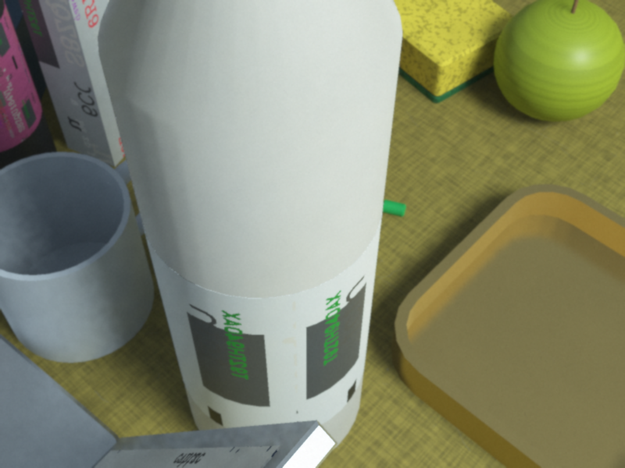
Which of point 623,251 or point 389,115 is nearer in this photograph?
point 389,115

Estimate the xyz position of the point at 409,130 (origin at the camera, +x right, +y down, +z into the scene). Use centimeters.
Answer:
(6.3, -6.7, 53.7)

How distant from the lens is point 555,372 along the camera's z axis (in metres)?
0.429

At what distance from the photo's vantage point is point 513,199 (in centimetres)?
47.2

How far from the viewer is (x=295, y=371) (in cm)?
32.0

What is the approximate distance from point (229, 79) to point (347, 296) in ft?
0.374

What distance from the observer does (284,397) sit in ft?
1.103

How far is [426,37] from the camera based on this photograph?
0.540 metres

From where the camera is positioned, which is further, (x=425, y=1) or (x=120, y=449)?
(x=425, y=1)

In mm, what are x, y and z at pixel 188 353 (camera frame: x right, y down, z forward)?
(-50, 48, 332)

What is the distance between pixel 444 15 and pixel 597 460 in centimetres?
30.3

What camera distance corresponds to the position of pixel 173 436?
312 millimetres

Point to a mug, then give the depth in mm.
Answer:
(60, 235), 466 mm

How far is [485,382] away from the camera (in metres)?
0.425

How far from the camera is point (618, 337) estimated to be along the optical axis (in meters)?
0.442

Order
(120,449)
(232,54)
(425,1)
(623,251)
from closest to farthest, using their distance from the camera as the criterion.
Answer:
(232,54) < (120,449) < (623,251) < (425,1)

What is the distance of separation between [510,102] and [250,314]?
12.19 inches

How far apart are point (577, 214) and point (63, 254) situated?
297mm
